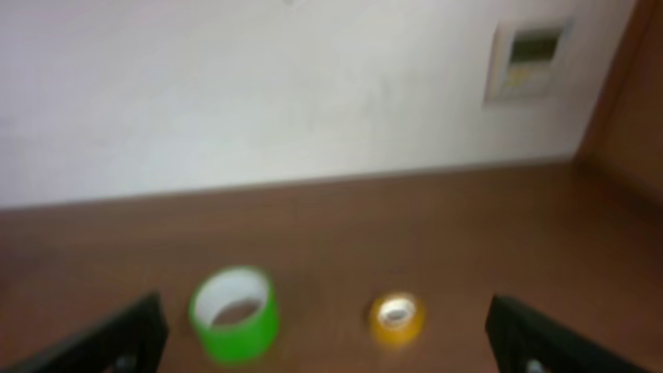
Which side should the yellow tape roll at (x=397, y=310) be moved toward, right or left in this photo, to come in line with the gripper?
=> left
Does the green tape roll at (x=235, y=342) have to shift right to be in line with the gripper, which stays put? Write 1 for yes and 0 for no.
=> 1
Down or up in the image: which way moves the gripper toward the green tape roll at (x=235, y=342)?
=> down
